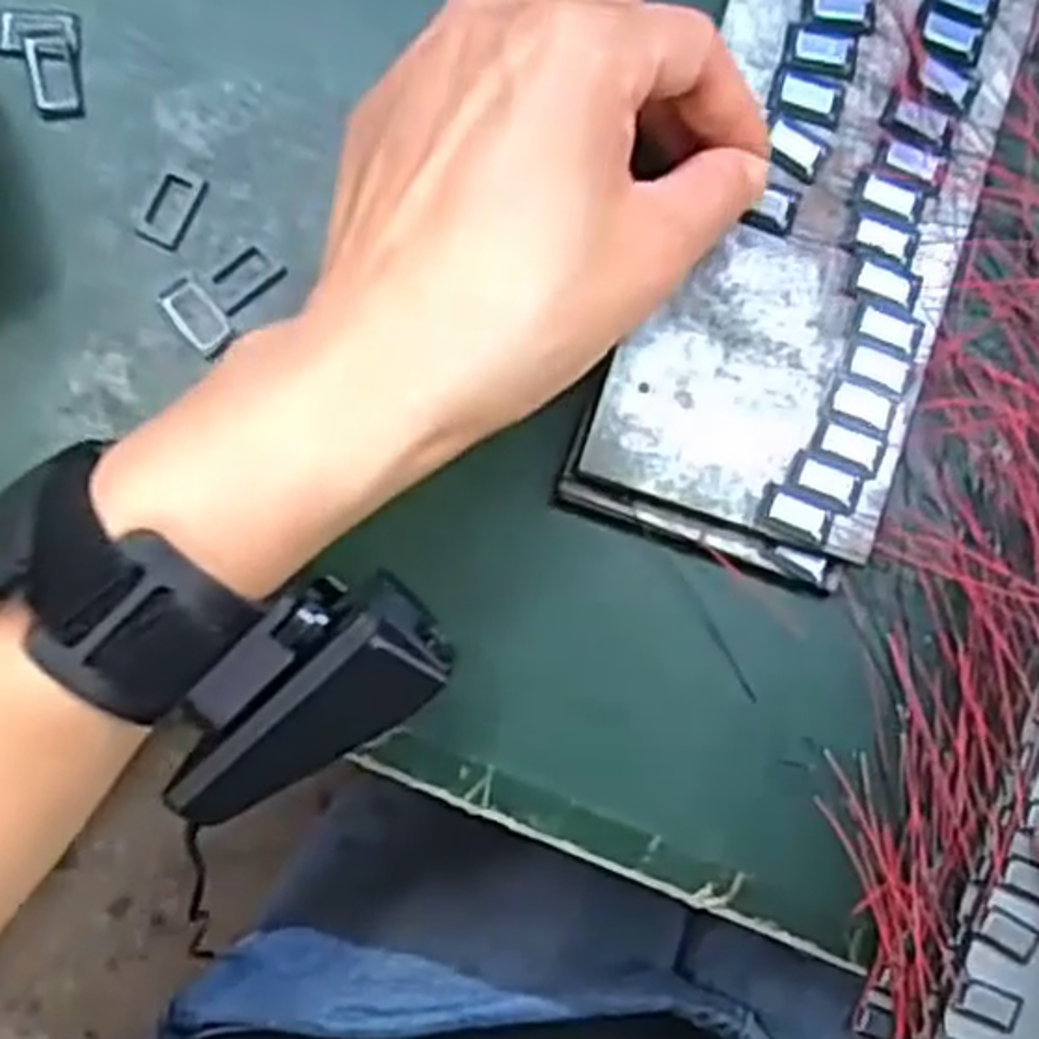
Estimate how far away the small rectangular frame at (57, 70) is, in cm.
32.0
